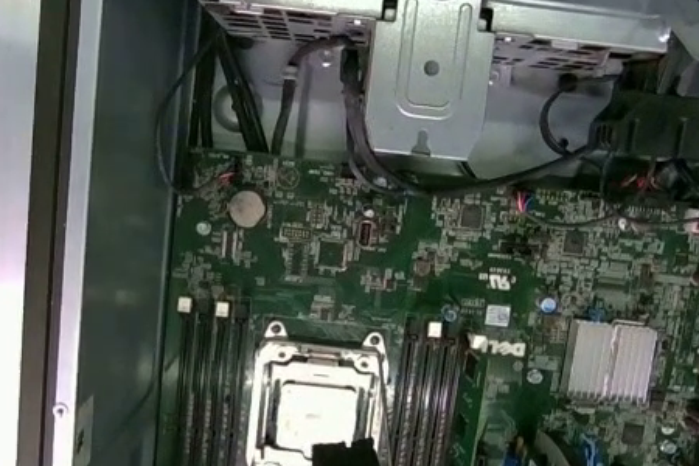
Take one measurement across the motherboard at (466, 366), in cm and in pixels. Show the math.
True size ≈ 30.2 cm
Edges: (165, 333), (693, 392)
Apparent size = sqrt((693 - 165)^2 + (392 - 333)^2) = 531 px
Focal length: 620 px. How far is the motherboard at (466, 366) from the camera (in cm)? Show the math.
Depth = focal length * true size / apparent size = 620 * 30.2 / 531 = 35.3 cm
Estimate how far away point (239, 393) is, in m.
0.353
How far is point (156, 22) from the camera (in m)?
0.264
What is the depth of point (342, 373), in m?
0.346
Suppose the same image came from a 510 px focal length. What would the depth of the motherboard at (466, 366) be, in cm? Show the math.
Depth = focal length * true size / apparent size = 510 * 30.2 / 531 = 29.0 cm
